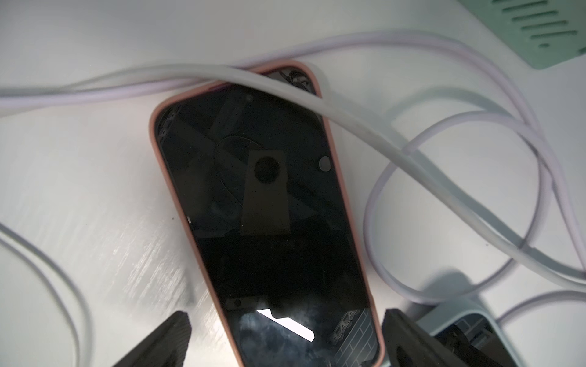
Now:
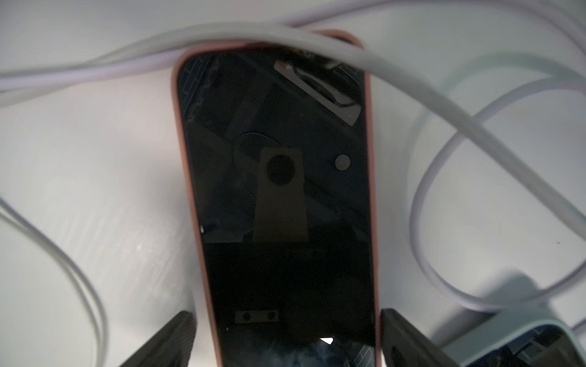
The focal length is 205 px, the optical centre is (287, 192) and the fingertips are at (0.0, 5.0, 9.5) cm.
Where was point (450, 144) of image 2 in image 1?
[391, 166]
